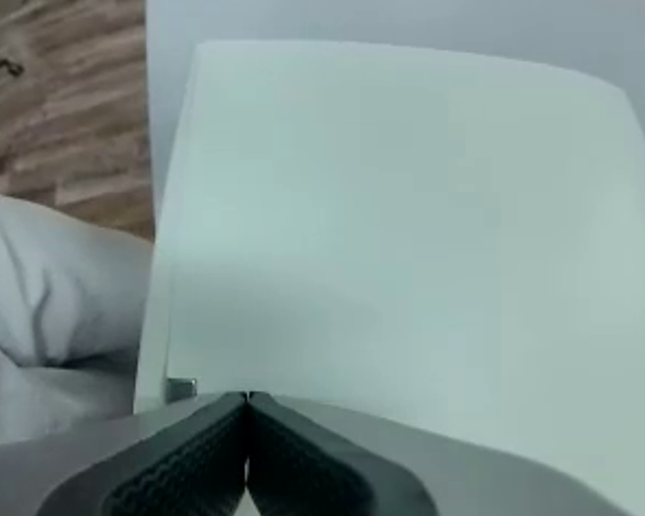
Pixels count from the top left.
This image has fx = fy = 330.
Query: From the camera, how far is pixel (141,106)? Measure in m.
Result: Approximately 0.978 m
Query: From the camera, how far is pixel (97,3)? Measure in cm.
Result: Approximately 105.9 cm
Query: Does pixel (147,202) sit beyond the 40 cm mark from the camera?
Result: Yes
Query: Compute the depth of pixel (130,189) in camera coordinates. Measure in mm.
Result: Approximately 925 mm
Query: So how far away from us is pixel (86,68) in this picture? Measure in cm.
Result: Approximately 97.9 cm
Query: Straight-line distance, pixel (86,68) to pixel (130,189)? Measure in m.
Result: Approximately 0.626 m
